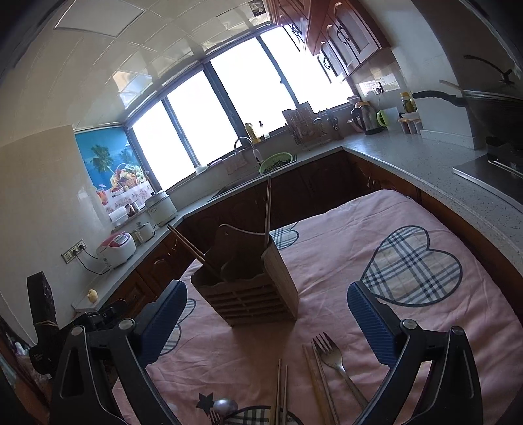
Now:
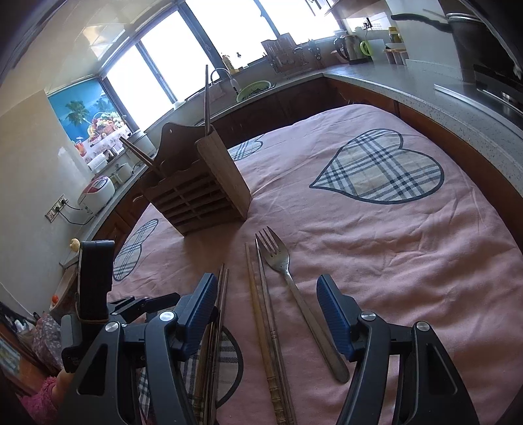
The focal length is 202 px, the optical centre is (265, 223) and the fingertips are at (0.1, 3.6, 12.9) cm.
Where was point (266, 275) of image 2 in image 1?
[324, 371]
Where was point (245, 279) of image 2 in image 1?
[305, 374]
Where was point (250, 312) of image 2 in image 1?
[314, 400]
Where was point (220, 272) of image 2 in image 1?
[278, 368]
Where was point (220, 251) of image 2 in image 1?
[276, 349]
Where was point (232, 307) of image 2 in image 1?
[295, 397]
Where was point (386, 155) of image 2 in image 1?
[416, 257]
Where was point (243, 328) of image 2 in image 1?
[307, 412]
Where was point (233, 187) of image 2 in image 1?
[288, 294]
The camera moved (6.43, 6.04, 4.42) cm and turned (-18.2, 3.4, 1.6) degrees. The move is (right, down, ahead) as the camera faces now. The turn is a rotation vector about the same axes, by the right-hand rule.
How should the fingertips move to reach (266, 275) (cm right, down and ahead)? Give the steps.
Same point in image 1: (324, 371)
Lens distortion: too large to triangulate
Depth by eye ≈ 20.5 cm
Right of the camera = (x − centre x) × depth / focal length = (266 − 265) × 20.5 / 202 = 0.1 cm
Down from the camera = (y − centre y) × depth / focal length = (275 − 223) × 20.5 / 202 = 5.3 cm
From the fingertips = (right, down, depth) − fingertips = (0.1, 5.3, 20.5) − (0.1, 3.6, 12.9) = (0.0, 1.7, 7.6) cm
Is that point where the fingertips would close? no
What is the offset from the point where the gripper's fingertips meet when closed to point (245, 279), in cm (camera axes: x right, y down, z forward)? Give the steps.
Same point in image 1: (305, 374)
Lens distortion: too large to triangulate
Depth by eye ≈ 21.4 cm
Right of the camera = (x − centre x) × depth / focal length = (245 − 265) × 21.4 / 202 = -2.1 cm
Down from the camera = (y − centre y) × depth / focal length = (279 − 223) × 21.4 / 202 = 5.9 cm
From the fingertips = (right, down, depth) − fingertips = (-2.1, 5.9, 21.4) − (0.1, 3.6, 12.9) = (-2.2, 2.3, 8.5) cm
Is that point where the fingertips would close? no
